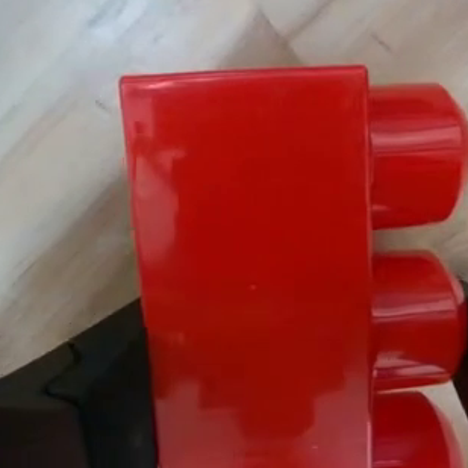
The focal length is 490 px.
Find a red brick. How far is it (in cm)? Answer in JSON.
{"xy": [256, 273], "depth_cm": 7.7}
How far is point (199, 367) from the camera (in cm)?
7.9
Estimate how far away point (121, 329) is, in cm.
7.8
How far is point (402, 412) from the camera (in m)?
0.096
